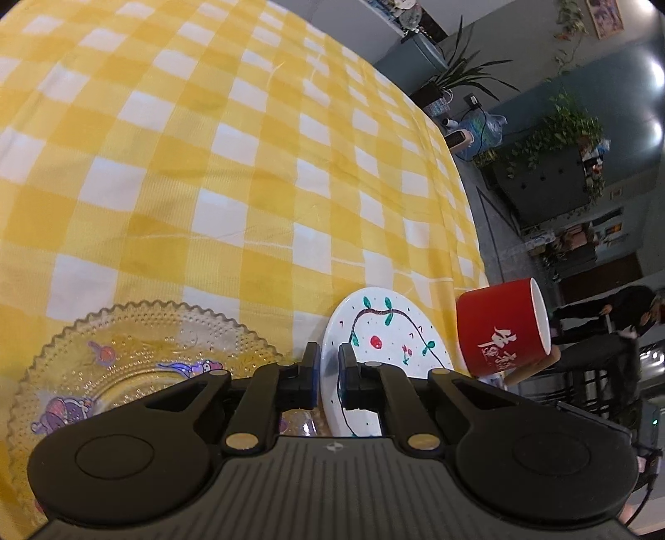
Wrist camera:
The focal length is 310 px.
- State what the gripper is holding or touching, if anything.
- The gripper's fingertips are at the edge of a white plate painted with vines and red fruit, though it isn't clear whether they are gripping it.
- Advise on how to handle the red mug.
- Grip it gently by its handle or around its body, and keep it upright as you lift it.
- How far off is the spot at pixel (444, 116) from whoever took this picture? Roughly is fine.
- About 1969 mm
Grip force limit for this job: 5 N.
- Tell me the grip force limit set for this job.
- The grip force limit is 5 N.
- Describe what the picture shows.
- A black gripper reaches over a table with a yellow and white checked cloth, a clear patterned glass plate, a white painted plate and a red mug, with plants and a person in the room behind.
